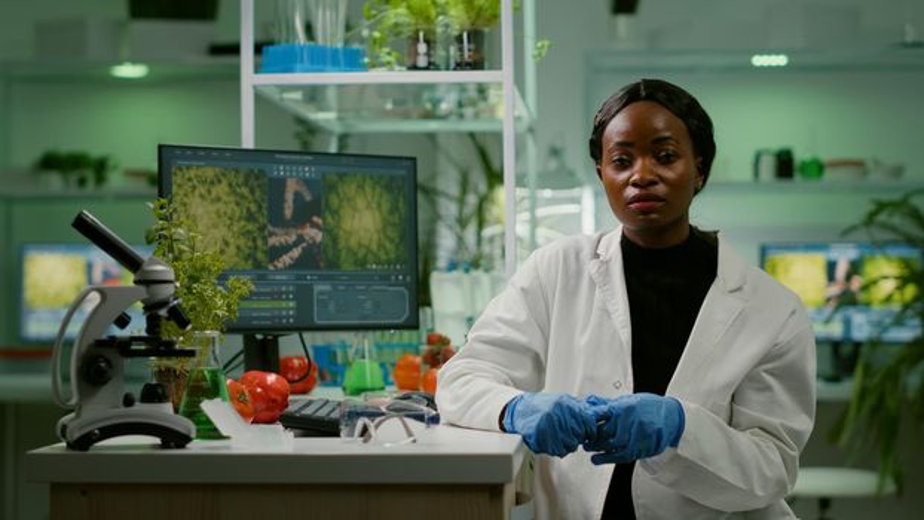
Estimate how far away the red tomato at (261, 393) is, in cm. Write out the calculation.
Edge pixels: (263, 371), (263, 423)
Physical size ≈ 8.6 cm
Apparent size = 423 - 371 = 52 px
Focal length ≈ 1280 px
Depth = focal length · physical size / apparent size = 1280 · 8.6 / 52 = 211.7 cm
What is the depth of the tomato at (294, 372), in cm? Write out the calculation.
Edge pixels: (279, 373), (318, 373)
Physical size ≈ 8.4 cm
Apparent size = 318 - 279 = 39 px
Depth = focal length · physical size / apparent size = 1280 · 8.4 / 39 = 275.7 cm
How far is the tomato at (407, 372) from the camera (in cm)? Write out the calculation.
Edge pixels: (407, 353), (407, 391)
Physical size ≈ 8.5 cm
Apparent size = 391 - 353 = 38 px
Depth = focal length · physical size / apparent size = 1280 · 8.5 / 38 = 286.3 cm
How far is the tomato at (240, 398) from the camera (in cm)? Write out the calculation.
Edge pixels: (232, 379), (250, 422)
Physical size ≈ 7.6 cm
Apparent size = √((250 - 232)² + (422 - 379)²) = 47 px
Depth = focal length · physical size / apparent size = 1280 · 7.6 / 47 = 207.0 cm
